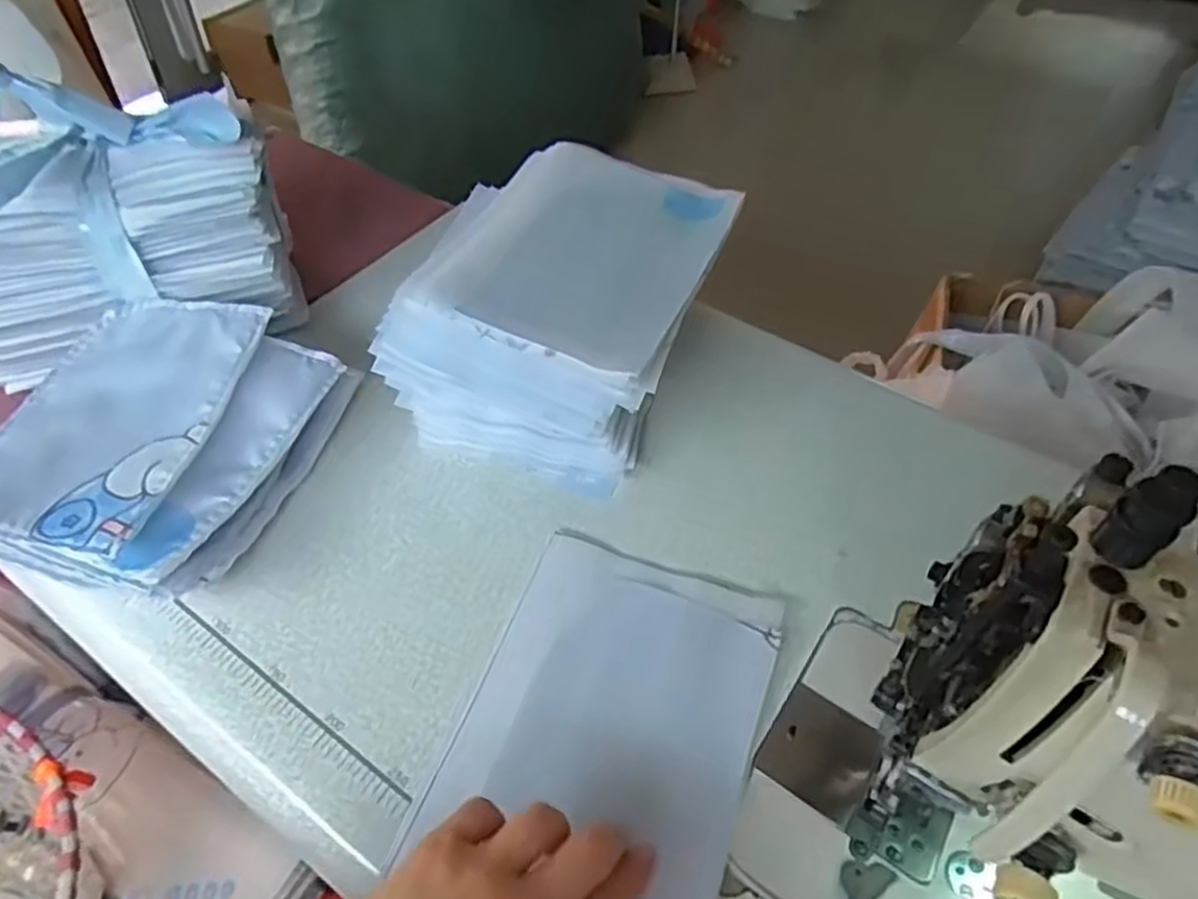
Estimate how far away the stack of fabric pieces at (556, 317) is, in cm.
57.5
